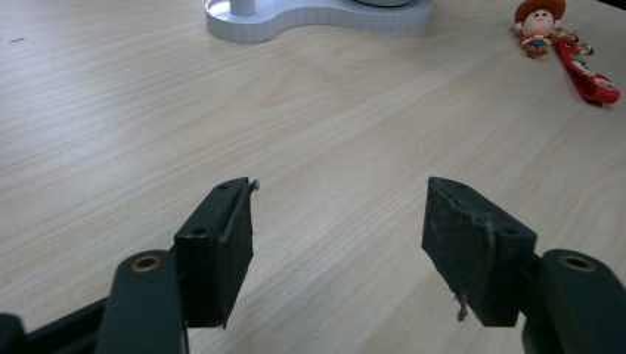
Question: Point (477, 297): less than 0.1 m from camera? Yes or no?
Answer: yes

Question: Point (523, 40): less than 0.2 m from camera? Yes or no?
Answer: no

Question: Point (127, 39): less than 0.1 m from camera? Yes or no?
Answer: no

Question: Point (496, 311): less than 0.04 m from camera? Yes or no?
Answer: no

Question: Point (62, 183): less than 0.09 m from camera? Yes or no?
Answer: no

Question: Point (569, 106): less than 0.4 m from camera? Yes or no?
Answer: yes

